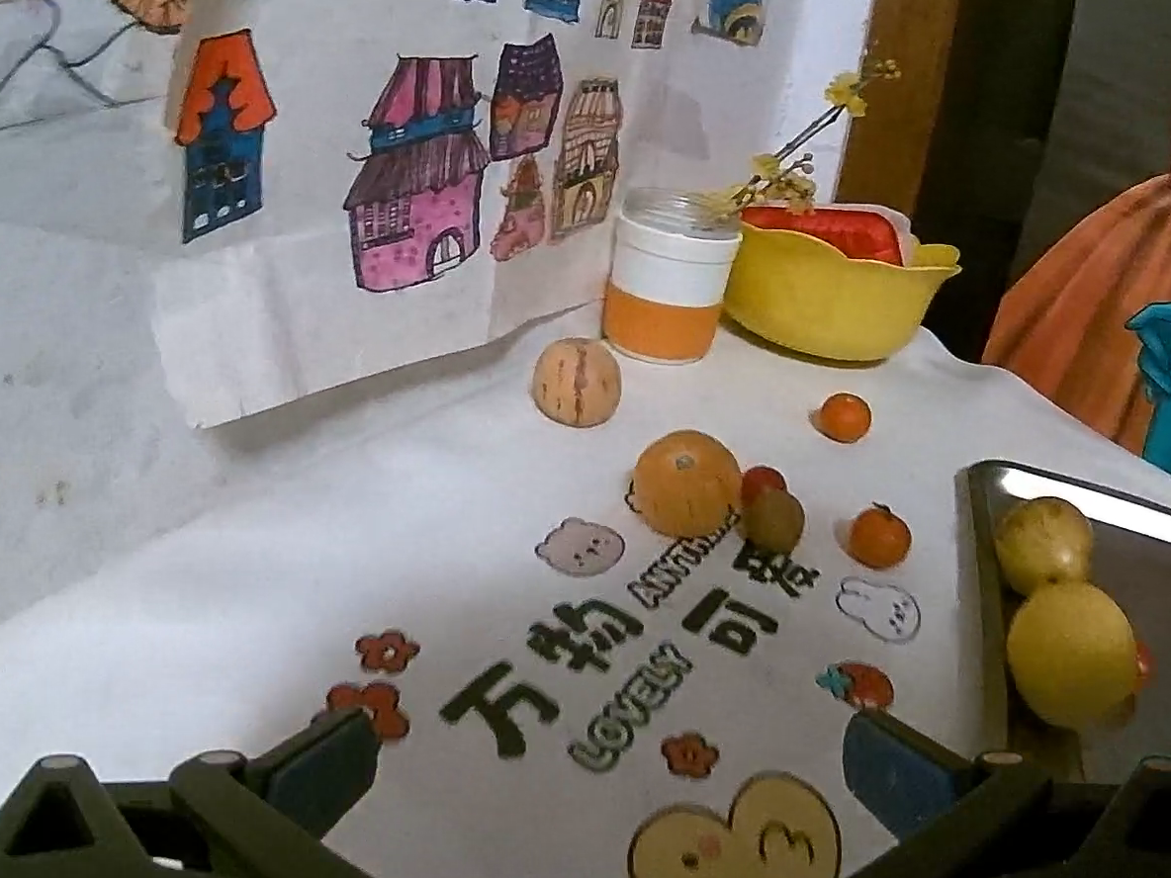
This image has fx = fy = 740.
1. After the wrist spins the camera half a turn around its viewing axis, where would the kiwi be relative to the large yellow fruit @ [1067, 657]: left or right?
Right.
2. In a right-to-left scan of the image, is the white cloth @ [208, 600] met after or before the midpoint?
After.
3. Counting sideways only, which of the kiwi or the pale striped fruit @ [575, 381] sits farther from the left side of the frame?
The kiwi.
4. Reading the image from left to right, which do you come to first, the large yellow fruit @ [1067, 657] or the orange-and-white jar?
The orange-and-white jar.
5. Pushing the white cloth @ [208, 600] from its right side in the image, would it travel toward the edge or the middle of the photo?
The edge.
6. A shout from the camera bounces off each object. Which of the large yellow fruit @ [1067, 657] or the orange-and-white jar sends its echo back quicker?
The large yellow fruit.
